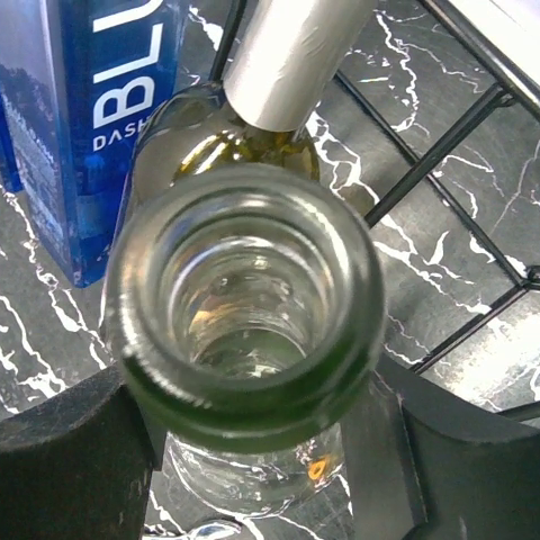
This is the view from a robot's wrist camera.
The bottle near (243, 315) sits nineteen millimetres from the gripper's fingertips.
